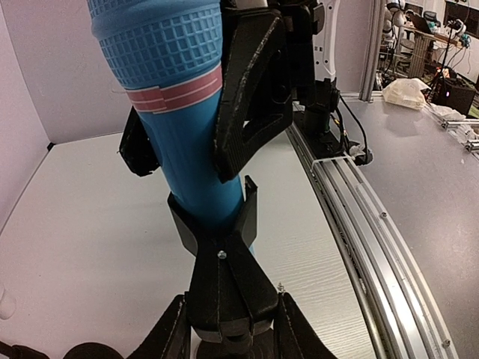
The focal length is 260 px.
- Forward distance along the approach axis, fingertips to the blue microphone? Answer in centimetres. Roughly is fine.
- Approx. 1 cm.
- As viewed from the wrist camera, by how much is the blue microphone above or below the gripper's line? Answer in centimetres. Roughly is fine.
- You need 9 cm up.
- In the photo, does the blue microphone appear to the left of the hand? (Y/N)
- Y
